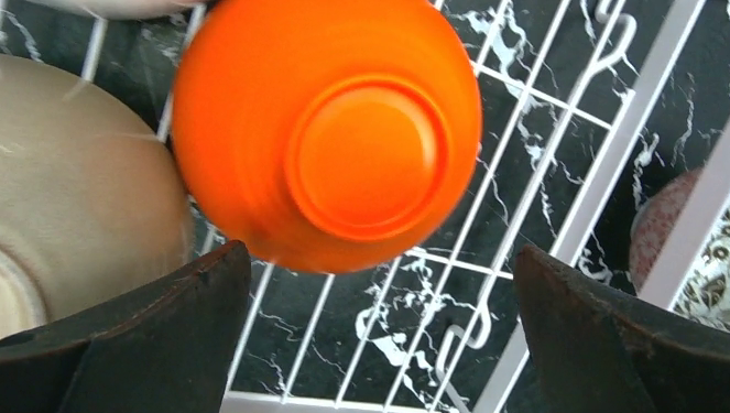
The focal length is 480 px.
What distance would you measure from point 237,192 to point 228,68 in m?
0.035

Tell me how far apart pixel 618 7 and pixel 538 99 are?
0.209 ft

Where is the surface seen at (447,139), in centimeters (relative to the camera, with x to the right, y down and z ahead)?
(2.4, -1.9, 13.4)

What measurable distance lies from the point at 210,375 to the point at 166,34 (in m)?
0.144

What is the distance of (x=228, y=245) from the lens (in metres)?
0.142

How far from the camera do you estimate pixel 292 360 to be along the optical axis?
266mm

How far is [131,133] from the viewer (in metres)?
0.152

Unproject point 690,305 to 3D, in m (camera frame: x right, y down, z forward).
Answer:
(0.210, 0.064, 0.296)

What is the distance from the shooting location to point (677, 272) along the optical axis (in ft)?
0.564

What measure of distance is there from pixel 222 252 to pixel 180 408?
44 mm

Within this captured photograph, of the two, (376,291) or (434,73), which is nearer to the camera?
(434,73)

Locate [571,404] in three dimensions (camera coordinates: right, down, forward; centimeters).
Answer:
(4.5, 4.3, 10.2)

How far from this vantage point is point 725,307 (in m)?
0.290

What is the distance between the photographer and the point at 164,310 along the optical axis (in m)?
0.095

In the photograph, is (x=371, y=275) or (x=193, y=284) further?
(x=371, y=275)

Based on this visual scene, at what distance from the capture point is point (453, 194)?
0.155 meters

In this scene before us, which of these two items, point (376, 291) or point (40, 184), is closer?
point (40, 184)

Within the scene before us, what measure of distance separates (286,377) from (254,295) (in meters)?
0.055

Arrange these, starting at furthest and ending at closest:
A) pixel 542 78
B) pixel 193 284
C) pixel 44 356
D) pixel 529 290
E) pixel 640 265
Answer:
pixel 640 265 > pixel 542 78 > pixel 529 290 > pixel 193 284 > pixel 44 356

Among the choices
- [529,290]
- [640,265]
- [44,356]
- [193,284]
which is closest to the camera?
[44,356]

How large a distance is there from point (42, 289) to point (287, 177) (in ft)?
0.208

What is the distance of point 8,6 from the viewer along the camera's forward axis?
7.17 inches

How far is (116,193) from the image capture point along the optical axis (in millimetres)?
134
